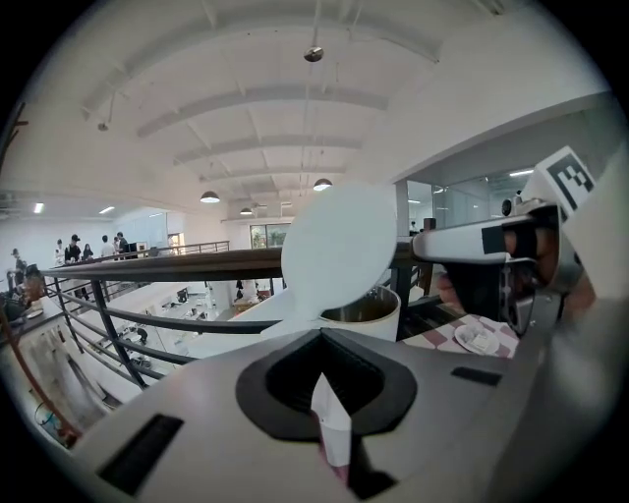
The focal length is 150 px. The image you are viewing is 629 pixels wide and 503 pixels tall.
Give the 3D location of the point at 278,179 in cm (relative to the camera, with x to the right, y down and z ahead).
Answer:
(-151.0, -295.9, 536.5)

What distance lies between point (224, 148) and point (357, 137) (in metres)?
3.610

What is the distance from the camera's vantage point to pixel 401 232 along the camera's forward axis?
10.116ft

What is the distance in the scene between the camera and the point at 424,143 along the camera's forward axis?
1625 millimetres

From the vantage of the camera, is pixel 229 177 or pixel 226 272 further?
pixel 229 177

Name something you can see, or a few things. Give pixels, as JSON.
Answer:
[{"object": "tea bag", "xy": [332, 432]}]

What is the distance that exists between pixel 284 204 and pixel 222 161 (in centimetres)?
295.2

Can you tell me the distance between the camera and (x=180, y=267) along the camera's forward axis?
328mm

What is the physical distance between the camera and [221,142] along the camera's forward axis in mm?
3010

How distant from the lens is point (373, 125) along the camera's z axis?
8.996 feet

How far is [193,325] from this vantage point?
0.365 metres

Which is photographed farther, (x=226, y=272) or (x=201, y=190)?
(x=201, y=190)

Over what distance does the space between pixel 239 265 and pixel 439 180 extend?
175.88 inches

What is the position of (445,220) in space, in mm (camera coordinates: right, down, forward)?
(3469, -922, 3229)

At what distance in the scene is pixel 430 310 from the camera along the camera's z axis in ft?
5.999

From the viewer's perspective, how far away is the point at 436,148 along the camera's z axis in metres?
1.436

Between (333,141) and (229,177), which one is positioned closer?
(333,141)

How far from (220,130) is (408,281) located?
178.87 inches
